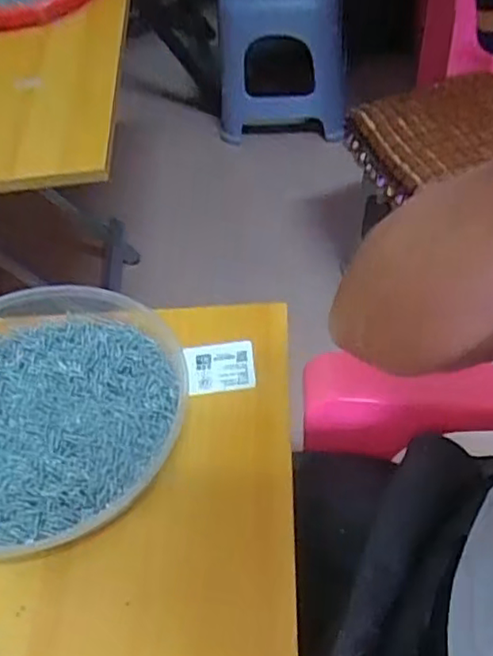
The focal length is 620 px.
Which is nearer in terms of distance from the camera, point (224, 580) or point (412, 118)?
point (224, 580)

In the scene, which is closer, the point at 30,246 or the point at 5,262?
the point at 5,262

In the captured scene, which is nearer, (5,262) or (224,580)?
(224,580)

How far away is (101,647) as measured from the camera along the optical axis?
15.11 inches

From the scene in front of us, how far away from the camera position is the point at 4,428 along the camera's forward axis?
18.66 inches

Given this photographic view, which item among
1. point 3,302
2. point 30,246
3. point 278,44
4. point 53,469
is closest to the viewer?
point 53,469

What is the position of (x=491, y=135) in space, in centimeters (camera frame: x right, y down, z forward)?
(37.1, -28.6, 96.9)

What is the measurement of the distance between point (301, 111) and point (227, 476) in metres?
1.273

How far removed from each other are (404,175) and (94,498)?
27.71 inches

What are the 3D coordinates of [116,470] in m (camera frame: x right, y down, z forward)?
(-0.094, 0.104, 0.447)

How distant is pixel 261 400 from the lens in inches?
19.50

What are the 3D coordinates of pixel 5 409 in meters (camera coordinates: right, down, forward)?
(-0.183, 0.064, 0.486)

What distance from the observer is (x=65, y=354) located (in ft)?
1.701

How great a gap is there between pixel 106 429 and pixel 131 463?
0.038 m

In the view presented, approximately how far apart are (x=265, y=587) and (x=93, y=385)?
0.206m

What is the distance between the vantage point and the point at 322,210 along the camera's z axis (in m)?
1.364

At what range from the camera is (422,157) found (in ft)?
3.115

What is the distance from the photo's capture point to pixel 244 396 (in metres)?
0.494

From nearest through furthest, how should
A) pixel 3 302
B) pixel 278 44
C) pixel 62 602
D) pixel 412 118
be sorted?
pixel 62 602 → pixel 3 302 → pixel 412 118 → pixel 278 44

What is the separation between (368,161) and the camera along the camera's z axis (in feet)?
3.286

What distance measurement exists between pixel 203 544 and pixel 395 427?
0.182 meters

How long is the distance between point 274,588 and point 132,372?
199 millimetres

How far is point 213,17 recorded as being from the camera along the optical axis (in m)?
1.850
